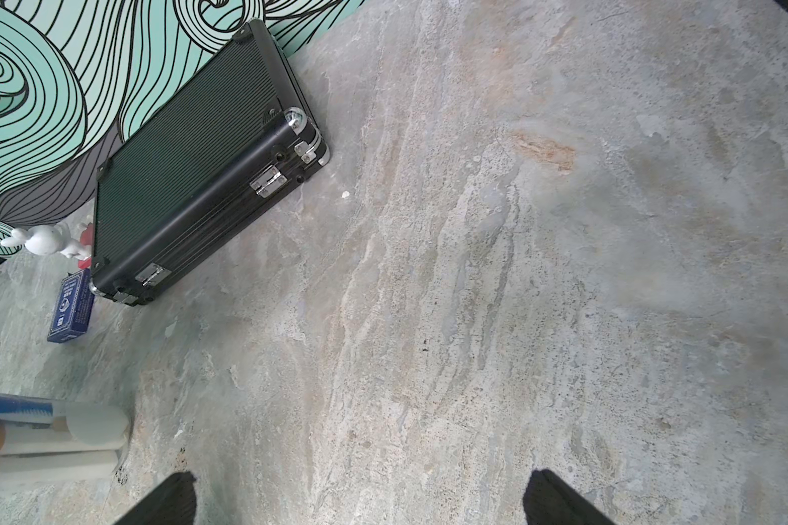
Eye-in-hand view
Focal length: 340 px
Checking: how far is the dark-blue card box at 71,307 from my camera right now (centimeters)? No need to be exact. 47
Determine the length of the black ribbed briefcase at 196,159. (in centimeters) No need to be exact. 29
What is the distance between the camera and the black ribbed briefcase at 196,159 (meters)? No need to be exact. 0.36
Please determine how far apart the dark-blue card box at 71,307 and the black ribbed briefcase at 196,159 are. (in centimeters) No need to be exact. 30
